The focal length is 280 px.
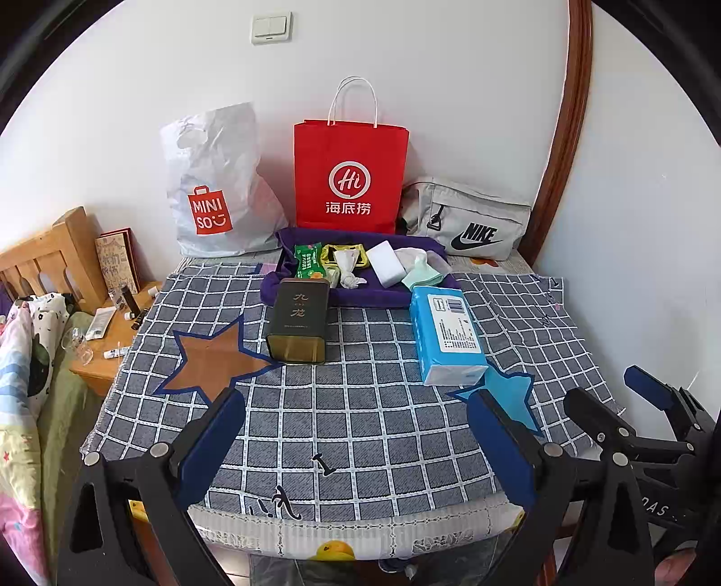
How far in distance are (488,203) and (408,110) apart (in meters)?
0.295

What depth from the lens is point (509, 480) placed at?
69mm

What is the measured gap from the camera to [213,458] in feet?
0.257

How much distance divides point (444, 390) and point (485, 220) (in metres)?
0.433

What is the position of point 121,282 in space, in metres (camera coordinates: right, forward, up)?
(-0.769, 0.662, 0.100)

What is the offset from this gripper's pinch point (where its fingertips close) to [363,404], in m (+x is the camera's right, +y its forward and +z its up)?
(0.010, 0.222, -0.085)

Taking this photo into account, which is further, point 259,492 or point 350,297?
point 350,297

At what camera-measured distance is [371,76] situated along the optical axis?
452 millimetres

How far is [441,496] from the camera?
0.858 ft

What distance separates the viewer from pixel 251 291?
0.483 m

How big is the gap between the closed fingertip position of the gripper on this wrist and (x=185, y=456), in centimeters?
8.5

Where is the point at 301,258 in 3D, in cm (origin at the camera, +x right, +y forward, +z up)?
(-10.5, 51.8, 10.5)

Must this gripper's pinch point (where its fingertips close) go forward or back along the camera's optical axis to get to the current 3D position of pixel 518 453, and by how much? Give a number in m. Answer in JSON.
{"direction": "back", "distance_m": 0.063}

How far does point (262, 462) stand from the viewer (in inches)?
10.99

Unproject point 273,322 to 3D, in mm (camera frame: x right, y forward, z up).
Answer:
(-110, 359, -13)

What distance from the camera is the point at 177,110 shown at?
42.8cm

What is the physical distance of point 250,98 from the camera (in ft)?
1.483

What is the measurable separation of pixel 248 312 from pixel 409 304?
0.276 meters

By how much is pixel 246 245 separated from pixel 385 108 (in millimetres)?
448

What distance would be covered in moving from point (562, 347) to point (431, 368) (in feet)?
1.107

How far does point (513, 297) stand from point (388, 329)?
1.076ft

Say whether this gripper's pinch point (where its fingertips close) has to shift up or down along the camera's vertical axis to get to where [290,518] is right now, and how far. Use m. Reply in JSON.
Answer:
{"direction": "down", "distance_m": 0.187}

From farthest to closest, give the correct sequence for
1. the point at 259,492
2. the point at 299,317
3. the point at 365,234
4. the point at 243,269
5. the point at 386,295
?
1. the point at 365,234
2. the point at 243,269
3. the point at 386,295
4. the point at 299,317
5. the point at 259,492

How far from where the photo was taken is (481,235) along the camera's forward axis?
1.971 ft

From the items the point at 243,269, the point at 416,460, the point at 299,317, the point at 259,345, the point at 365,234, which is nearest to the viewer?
the point at 416,460

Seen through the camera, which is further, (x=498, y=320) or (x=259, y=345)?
(x=498, y=320)

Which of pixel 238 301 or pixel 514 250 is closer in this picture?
pixel 238 301
